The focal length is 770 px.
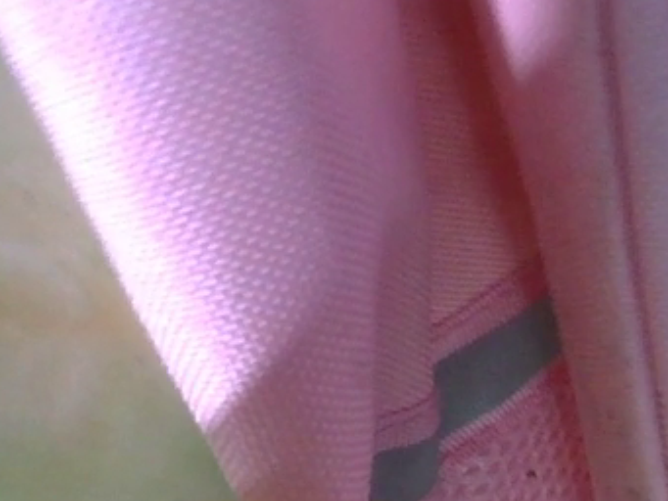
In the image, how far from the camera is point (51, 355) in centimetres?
9.7

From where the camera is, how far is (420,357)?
0.096 m

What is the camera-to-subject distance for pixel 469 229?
0.330 feet

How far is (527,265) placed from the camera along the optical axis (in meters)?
0.105

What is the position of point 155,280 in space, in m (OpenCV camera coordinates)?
(-0.015, 0.003, 0.066)

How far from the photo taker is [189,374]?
0.223ft

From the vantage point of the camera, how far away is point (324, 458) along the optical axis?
6.9 centimetres

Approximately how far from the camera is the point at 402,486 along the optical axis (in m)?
0.099

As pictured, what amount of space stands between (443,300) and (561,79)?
31 millimetres

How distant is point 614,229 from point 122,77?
68 millimetres

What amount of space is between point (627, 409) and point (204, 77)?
0.252 ft

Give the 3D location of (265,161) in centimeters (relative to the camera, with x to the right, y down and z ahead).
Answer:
(-0.6, -0.8, 6.6)

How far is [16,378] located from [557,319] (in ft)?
0.236

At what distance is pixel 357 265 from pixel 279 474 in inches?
0.80

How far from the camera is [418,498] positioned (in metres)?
0.101

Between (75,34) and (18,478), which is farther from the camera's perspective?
(18,478)

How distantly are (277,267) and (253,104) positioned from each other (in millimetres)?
14

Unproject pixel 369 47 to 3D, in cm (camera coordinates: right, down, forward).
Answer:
(0.4, -2.1, 8.1)

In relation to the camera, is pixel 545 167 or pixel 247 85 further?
pixel 545 167

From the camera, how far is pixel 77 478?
0.336 ft
